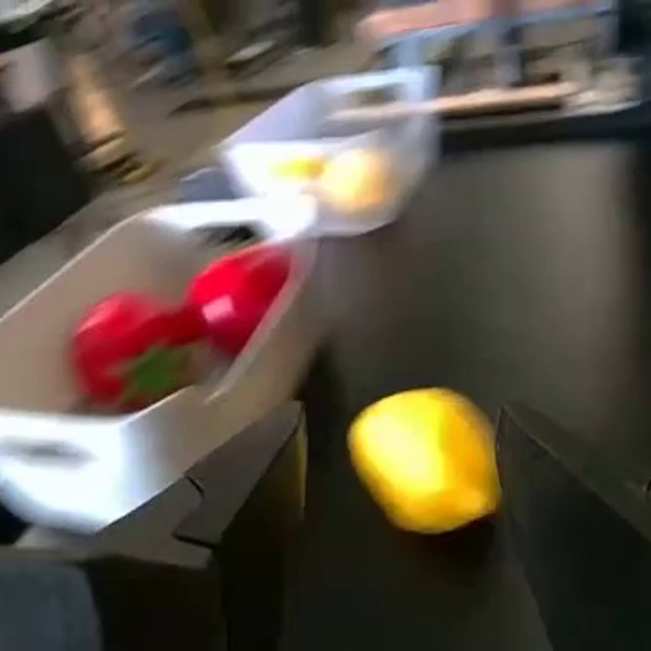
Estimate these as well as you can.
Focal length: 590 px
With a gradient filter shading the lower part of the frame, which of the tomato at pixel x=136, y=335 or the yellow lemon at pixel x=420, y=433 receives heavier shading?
the yellow lemon

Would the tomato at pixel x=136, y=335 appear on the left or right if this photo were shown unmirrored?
left

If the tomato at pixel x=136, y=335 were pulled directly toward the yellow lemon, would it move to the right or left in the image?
right

